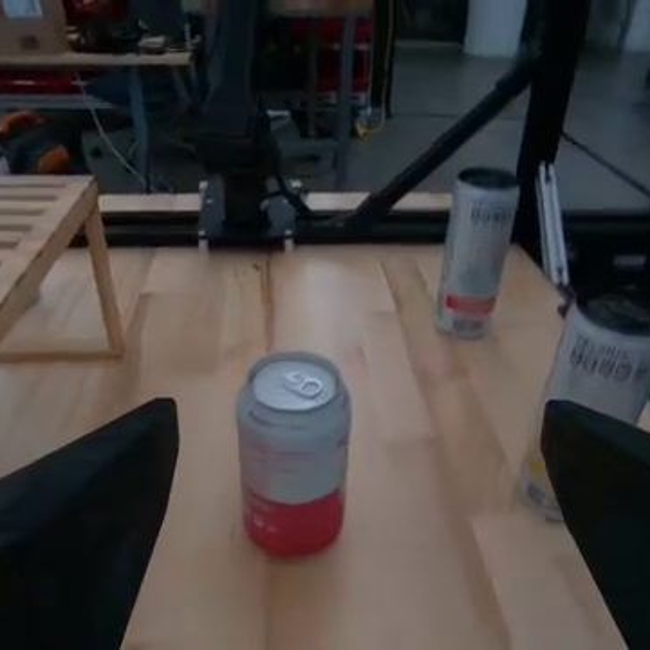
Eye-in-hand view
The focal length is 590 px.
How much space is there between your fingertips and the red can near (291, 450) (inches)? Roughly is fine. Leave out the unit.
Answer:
8
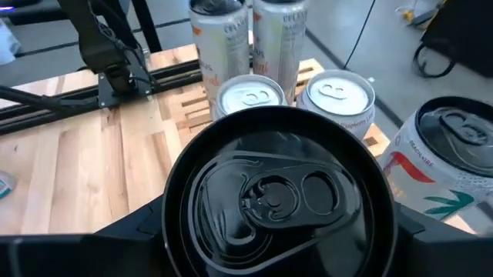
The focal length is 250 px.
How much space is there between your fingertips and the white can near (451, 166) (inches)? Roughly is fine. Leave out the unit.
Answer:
4
